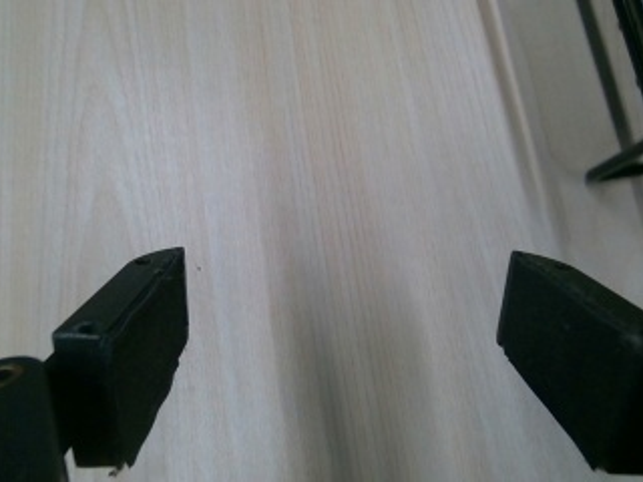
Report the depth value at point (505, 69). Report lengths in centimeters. Point (505, 69) lies at roughly 16.1 centimeters from the camera.
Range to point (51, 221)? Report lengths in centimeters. From the lens, point (51, 221) is about 15.6 centimeters away.
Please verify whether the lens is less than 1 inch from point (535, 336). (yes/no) No.
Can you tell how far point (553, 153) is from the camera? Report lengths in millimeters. From the lens, point (553, 153) is about 155 millimeters away.
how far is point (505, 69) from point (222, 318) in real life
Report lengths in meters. Taking depth into account, point (222, 318) and point (505, 69) are 0.135 meters apart.
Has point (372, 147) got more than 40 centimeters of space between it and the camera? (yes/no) No.
